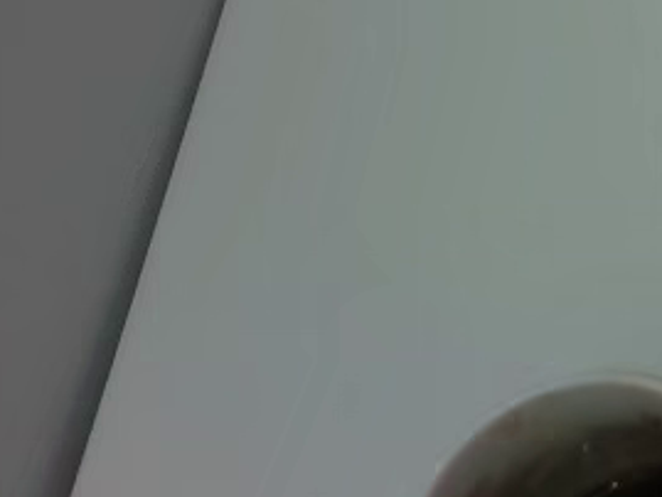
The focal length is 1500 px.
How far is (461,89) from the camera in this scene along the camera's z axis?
481mm

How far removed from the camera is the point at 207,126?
1.767 ft

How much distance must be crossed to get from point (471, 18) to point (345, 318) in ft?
0.37

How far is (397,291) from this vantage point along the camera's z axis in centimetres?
45.6

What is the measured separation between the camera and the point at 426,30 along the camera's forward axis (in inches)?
19.80

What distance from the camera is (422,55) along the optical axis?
0.50 metres

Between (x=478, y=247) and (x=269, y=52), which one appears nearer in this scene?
(x=478, y=247)

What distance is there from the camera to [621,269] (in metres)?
0.41

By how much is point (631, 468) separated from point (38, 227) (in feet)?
0.70

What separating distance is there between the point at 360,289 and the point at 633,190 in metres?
0.09

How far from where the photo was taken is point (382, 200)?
18.79 inches

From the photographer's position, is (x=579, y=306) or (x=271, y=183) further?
(x=271, y=183)

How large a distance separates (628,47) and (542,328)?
0.309 ft

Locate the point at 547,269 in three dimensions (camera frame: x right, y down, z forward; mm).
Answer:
(62, 6, 429)

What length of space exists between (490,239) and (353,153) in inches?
2.74

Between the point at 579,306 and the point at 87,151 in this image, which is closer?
the point at 579,306

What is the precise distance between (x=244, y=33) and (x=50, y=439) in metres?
0.17

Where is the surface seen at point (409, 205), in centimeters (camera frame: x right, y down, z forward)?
(2.5, -1.4, 47.0)

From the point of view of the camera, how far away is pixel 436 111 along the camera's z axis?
483 millimetres

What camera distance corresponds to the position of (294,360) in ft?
1.52

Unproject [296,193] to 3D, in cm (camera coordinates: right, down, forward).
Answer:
(-1.2, -1.8, 49.9)
